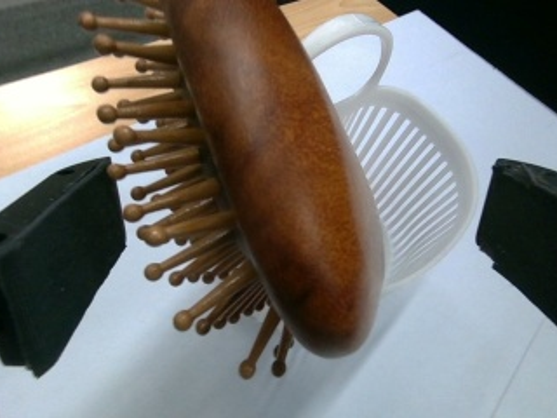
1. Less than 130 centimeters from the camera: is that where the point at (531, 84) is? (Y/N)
Y
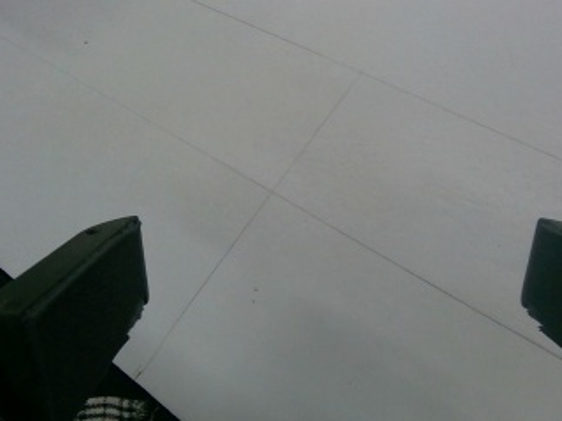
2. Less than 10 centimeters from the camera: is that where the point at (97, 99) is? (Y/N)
N
